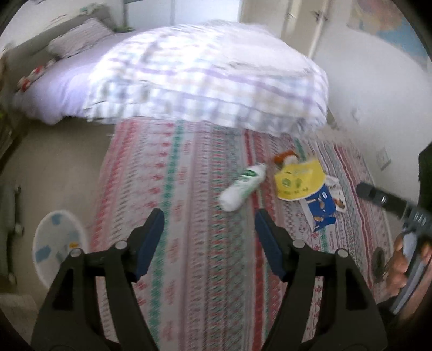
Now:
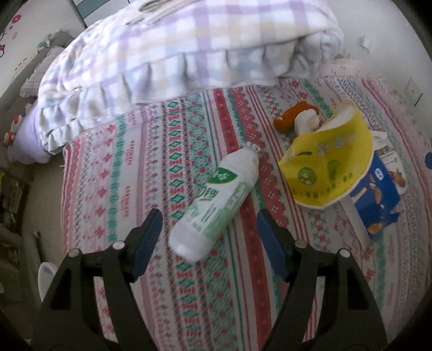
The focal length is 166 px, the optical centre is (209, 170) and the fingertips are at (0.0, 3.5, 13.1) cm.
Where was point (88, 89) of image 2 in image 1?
[166, 91]
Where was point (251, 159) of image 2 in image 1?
[264, 169]
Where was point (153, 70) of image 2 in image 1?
[221, 105]
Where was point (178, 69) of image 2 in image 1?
[237, 113]
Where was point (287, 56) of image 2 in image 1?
[291, 124]
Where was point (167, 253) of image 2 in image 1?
[211, 208]
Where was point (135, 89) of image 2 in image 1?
[207, 111]
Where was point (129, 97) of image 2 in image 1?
[198, 113]
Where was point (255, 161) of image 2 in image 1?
[265, 171]
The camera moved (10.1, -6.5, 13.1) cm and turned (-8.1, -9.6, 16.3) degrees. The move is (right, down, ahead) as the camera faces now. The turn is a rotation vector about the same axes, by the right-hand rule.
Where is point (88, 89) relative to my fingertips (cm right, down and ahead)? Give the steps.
In image 1: (166, 91)
Lens distortion: too large to triangulate
Depth by eye ~ 19.3 cm
Right of the camera ~ -19.7 cm
Down from the camera ~ -13.2 cm
From the fingertips = (right, down, depth) - fingertips = (-19.7, -13.2, 19.3) - (0.0, 3.5, 13.1) = (-19.7, -16.7, 6.2) cm
Between the fingers? no
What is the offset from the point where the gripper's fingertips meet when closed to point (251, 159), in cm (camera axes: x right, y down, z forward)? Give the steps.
In image 1: (264, 169)
Lens distortion: too large to triangulate
Depth by eye ~ 13.9 cm
Right of the camera = (x - centre x) * depth / focal length = (251 - 209) * 13.9 / 166 = 3.5 cm
Down from the camera = (y - centre y) * depth / focal length = (159 - 170) * 13.9 / 166 = -0.9 cm
From the fingertips = (right, down, depth) - fingertips = (3.5, -0.9, 13.9) - (0.0, 3.5, 13.1) = (3.5, -4.4, 0.8) cm
Between the fingers? no
